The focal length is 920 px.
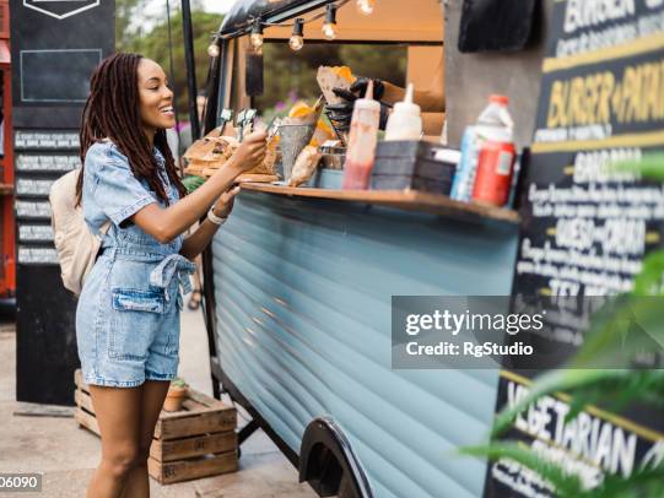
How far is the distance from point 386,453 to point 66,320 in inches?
149

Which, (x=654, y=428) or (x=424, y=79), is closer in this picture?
(x=654, y=428)

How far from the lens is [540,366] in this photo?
79.8 inches

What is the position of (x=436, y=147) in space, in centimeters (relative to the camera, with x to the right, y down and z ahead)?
(26, -25, 229)

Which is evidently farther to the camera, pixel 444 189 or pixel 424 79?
pixel 424 79

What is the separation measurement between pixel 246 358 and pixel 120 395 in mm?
1473

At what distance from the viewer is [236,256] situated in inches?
198

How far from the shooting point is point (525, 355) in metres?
2.09

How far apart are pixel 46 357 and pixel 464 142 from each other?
15.3ft

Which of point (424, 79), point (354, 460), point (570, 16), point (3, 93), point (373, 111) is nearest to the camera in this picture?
point (570, 16)

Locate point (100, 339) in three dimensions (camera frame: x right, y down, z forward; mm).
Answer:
(-839, 326, 3327)

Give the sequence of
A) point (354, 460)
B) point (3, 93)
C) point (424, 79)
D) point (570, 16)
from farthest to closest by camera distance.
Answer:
point (3, 93) > point (424, 79) > point (354, 460) > point (570, 16)

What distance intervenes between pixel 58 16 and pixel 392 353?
4.17 meters

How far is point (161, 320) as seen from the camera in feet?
11.4

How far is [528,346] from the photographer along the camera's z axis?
207 centimetres

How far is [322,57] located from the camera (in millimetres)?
24889

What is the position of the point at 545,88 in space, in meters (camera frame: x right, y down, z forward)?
(0.48, -0.36, 2.06)

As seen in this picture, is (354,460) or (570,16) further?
(354,460)

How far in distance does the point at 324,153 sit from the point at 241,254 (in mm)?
1594

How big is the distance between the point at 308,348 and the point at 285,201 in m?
0.71

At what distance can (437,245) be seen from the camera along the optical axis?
8.33ft

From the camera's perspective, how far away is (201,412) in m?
4.92

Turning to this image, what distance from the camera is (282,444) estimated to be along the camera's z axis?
13.7 ft
